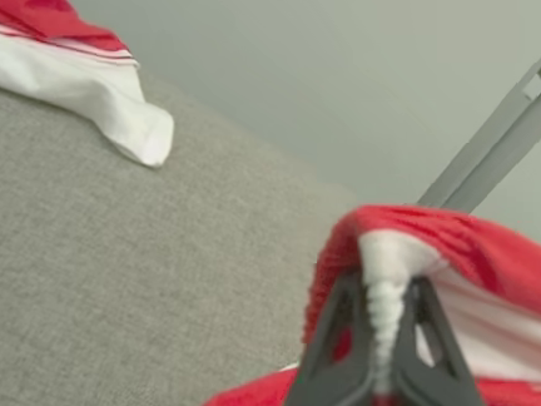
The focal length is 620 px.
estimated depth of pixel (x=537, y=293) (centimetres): 10.2
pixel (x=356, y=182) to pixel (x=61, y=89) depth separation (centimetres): 45.7
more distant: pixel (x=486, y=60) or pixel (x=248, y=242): pixel (x=486, y=60)
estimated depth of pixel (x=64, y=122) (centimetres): 31.5
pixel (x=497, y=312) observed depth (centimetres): 10.5
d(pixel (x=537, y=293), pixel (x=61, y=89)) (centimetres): 26.3
